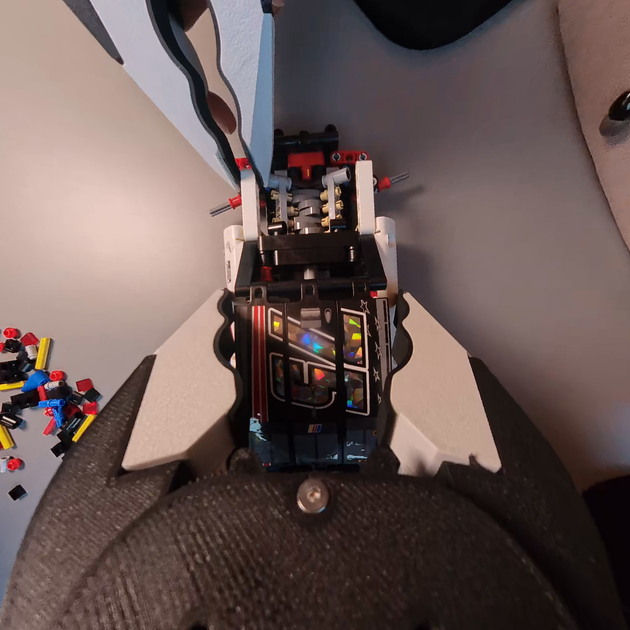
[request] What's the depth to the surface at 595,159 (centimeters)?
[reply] The camera is 18.2 cm from the surface at 595,159.
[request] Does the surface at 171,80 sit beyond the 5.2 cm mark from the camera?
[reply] yes
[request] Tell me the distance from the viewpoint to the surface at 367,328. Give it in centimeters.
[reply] The surface at 367,328 sits about 11.9 cm away.
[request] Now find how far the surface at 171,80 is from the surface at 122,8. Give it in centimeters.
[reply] They're about 2.3 cm apart.
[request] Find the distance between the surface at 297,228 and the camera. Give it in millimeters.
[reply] It's roughly 157 mm from the lens.
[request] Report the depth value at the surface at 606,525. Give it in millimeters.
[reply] Roughly 177 mm.
